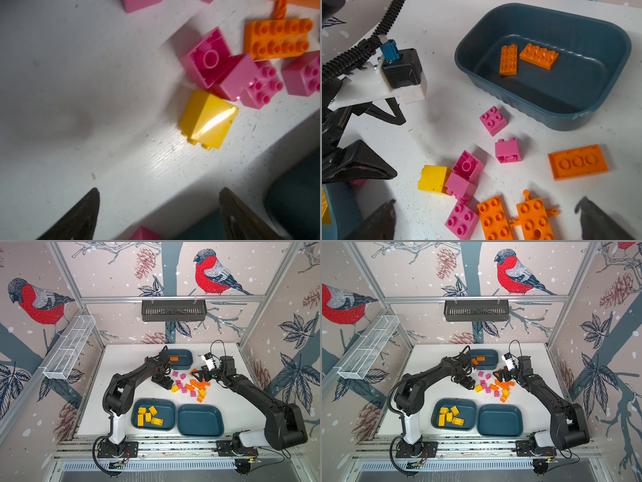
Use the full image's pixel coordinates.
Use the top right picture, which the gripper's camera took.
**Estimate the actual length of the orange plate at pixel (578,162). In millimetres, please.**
64 mm

